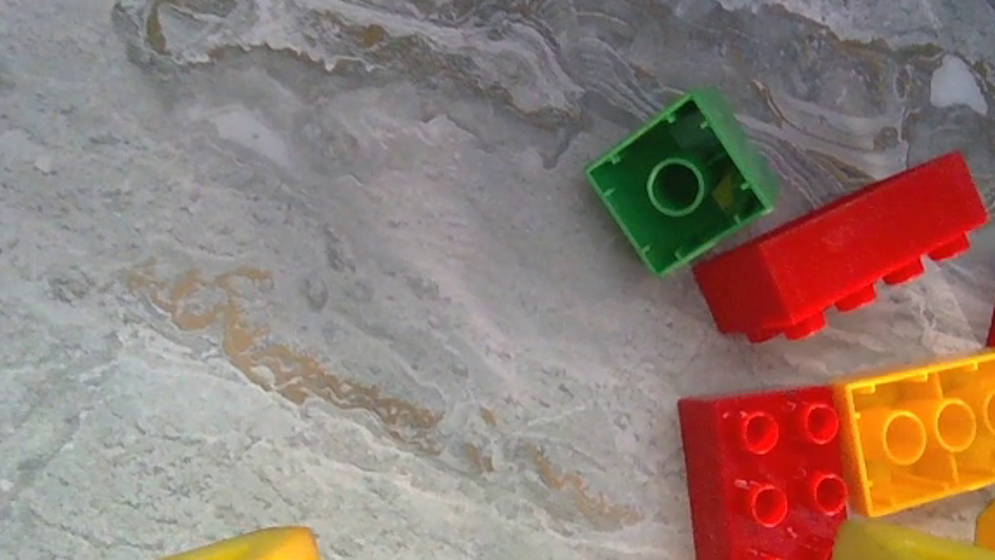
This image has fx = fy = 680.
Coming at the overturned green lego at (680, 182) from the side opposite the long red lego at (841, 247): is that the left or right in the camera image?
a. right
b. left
b.
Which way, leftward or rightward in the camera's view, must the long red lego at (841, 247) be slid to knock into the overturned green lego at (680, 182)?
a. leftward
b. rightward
a.
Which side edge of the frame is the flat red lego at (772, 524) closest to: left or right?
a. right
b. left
a.
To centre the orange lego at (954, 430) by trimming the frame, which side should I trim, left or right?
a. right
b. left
b.
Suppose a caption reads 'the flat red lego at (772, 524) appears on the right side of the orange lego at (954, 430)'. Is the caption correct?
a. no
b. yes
a.
